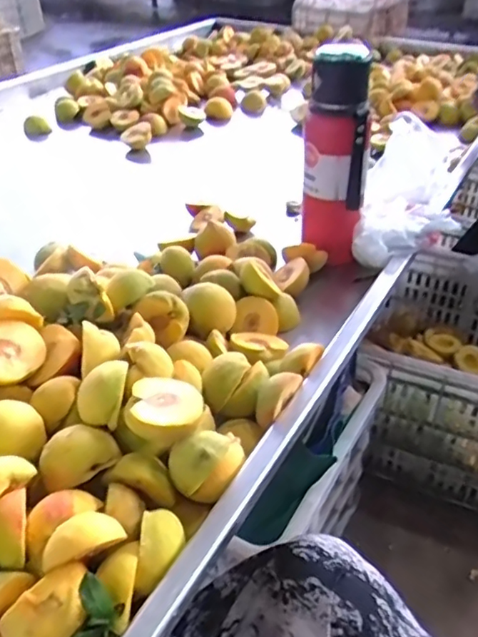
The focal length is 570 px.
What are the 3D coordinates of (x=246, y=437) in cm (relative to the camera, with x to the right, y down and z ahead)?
(0.7, 10.8, 51.6)

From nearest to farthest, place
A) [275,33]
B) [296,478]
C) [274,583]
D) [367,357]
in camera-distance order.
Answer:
[274,583]
[296,478]
[367,357]
[275,33]

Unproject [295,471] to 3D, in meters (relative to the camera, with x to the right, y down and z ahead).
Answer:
(0.062, 0.170, 0.631)

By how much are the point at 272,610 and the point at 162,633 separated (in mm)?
105

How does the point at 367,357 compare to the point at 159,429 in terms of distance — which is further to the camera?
the point at 367,357

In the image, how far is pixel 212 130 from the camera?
132.4cm

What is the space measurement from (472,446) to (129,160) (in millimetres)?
855

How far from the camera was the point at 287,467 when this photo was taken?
0.629 m

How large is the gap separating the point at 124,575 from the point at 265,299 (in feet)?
1.165

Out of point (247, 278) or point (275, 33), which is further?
point (275, 33)

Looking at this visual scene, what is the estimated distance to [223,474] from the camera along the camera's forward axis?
0.459 m

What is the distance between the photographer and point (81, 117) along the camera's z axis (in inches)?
51.50

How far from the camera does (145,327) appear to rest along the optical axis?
56.6 centimetres

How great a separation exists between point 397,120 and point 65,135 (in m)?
0.788

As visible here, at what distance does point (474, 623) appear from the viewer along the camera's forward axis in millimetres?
786

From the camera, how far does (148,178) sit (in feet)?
3.891

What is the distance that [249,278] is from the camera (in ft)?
2.188

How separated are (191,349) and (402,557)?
21.35 inches

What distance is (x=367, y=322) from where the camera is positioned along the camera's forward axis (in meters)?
0.646

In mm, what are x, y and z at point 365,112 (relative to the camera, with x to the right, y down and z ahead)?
(150, -245, 677)

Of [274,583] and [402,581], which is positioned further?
[402,581]

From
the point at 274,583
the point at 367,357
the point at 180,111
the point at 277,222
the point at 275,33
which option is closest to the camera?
the point at 274,583

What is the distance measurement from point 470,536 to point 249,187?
0.744 metres
